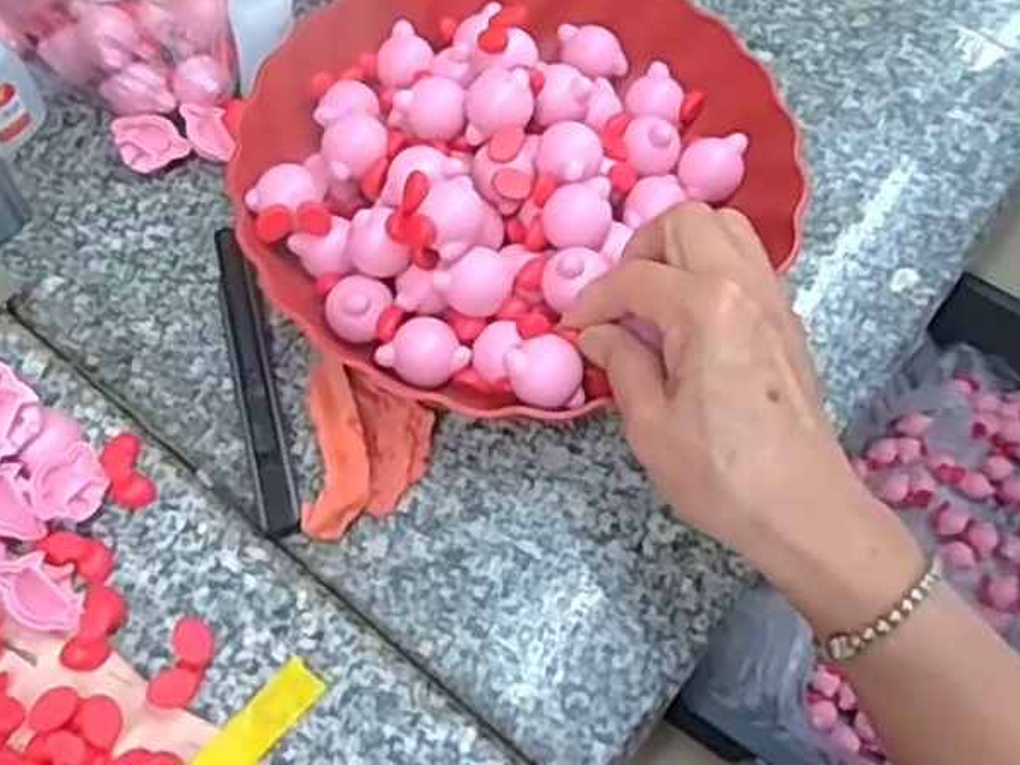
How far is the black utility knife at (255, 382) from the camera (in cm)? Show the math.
Edge pixels: (229, 227), (282, 537)
Real span parallel to the image plane ≈ 13.4 cm
Span in the image = √((282 - 229)² + (537 - 227)²) = 314 px
Focal length ≈ 1050 px
Depth = focal length × real span / span in the image = 1050 × 13.4 / 314 = 44.8 cm
